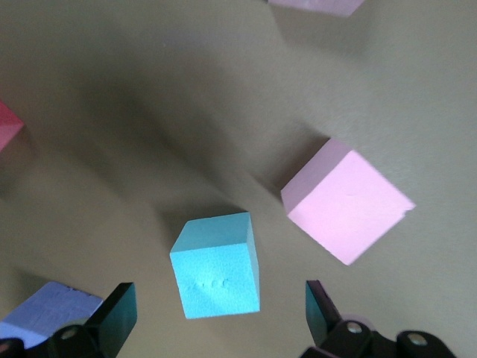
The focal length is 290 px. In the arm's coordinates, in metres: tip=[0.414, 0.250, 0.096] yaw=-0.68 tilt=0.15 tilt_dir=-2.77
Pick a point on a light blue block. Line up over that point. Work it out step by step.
Light blue block: pixel (217, 265)
Spot straight below the gripper: (229, 247)
Error right in the image ≈ -0.010 m
Error up in the image ≈ -0.015 m
Image right, in the arm's axes = (cos(yaw), sin(yaw)) = (cos(-0.68), sin(-0.68)) = (0.778, -0.629)
Image up, in the arm's axes = (-sin(yaw), cos(yaw)) = (0.629, 0.778)
Move = error right × image right + error up × image up = -0.010 × (0.778, -0.629) + (-0.015) × (0.629, 0.778) = (-0.017, -0.005) m
Goal = tip + move = (0.414, 0.250) + (-0.017, -0.005) = (0.397, 0.245) m
Length of the move = √((-0.017)² + (-0.005)²) = 0.018 m
Lined up already (within 0.02 m)? 0.018 < 0.02, so yes
